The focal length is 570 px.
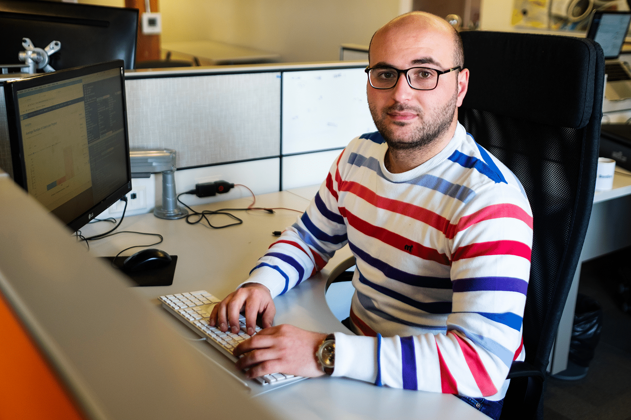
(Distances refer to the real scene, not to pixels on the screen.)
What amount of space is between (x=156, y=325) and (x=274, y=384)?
605 mm

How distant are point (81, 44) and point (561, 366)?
1.96m

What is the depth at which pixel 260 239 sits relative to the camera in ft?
5.09

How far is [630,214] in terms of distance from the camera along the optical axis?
2.87 meters

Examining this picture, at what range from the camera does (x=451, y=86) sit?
3.58 feet

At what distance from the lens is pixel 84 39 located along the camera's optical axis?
174 cm

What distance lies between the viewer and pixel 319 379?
2.92 feet

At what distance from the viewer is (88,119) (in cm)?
123

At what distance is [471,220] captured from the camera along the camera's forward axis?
0.95m

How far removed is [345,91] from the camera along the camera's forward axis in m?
2.10

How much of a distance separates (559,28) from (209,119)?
2.91 metres

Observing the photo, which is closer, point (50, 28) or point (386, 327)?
point (386, 327)

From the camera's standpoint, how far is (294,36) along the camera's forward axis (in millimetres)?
4759

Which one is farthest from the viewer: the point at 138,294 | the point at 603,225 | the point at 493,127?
the point at 603,225

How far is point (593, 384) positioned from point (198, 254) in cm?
154

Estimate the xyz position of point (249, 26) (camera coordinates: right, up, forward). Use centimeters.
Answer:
(-62, 173, 535)

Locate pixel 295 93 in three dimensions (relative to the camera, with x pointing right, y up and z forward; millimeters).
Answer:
(-69, 402, 1971)

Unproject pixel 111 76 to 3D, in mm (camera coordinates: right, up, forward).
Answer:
(-476, 311, 1332)

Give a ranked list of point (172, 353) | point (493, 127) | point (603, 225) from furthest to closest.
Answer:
point (603, 225)
point (493, 127)
point (172, 353)

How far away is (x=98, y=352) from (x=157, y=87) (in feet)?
5.06

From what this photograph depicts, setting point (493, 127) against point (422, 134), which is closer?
point (422, 134)

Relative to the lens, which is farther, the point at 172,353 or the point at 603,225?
the point at 603,225

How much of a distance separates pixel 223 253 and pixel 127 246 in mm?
255
